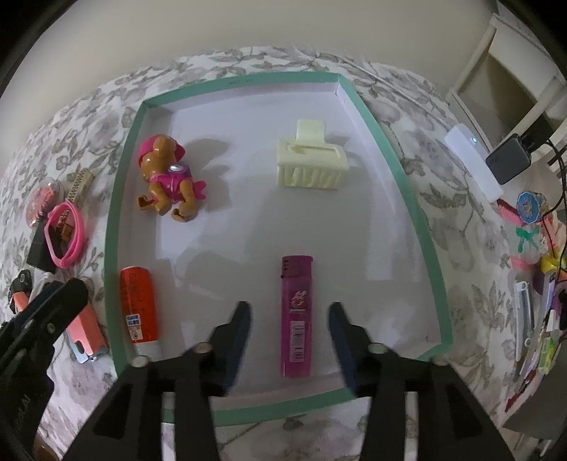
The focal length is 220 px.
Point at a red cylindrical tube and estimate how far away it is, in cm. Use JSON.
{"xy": [138, 310], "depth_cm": 11.3}
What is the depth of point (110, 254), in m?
0.117
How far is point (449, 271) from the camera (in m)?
0.159
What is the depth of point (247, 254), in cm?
14.9
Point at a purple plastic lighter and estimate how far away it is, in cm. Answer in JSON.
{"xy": [297, 316], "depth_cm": 12.8}
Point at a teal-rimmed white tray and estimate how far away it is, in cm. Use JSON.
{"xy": [116, 198], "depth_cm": 13.0}
